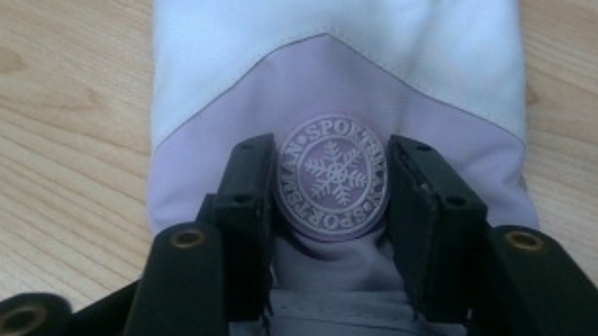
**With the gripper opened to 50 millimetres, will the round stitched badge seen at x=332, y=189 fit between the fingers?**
yes

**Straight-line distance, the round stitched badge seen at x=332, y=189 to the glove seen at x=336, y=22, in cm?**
About 4.7 centimetres.

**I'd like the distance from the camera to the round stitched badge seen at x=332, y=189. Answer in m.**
I'd say 0.095 metres.

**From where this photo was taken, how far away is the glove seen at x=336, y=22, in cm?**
11.3 centimetres from the camera.

